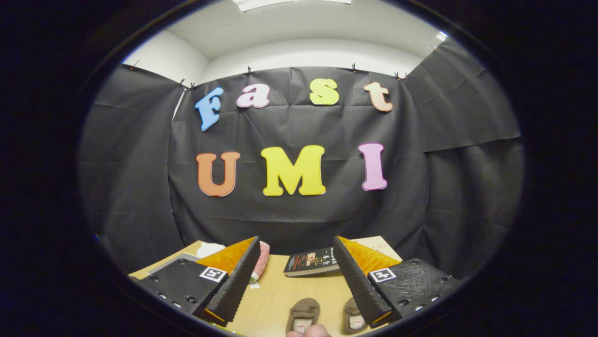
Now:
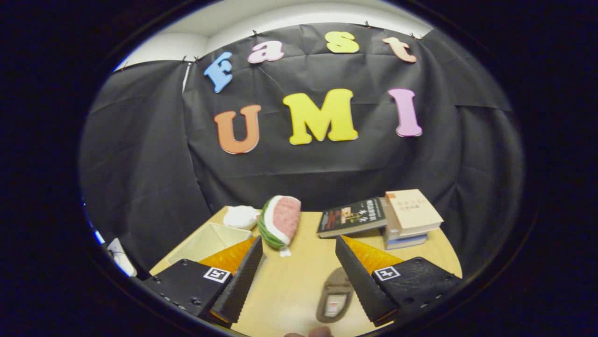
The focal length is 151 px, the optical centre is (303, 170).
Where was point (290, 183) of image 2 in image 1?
[260, 230]
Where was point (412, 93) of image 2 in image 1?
[381, 147]
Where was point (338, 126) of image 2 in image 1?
[308, 182]
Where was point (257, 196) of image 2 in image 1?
[229, 238]
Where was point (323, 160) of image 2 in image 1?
[292, 212]
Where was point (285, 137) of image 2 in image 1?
[259, 188]
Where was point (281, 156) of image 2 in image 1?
[254, 204]
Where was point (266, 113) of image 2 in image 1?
[244, 162]
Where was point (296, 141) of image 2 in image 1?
[269, 192]
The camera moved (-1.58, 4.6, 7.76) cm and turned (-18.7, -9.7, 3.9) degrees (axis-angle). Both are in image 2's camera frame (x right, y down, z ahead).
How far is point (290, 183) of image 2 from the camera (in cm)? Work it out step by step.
Match in image 1: (260, 230)
Lens distortion: too large to triangulate
Depth ≈ 83.7 cm
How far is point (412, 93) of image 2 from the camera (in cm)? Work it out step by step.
Match in image 1: (381, 147)
Lens distortion: too large to triangulate
Depth ≈ 55.6 cm
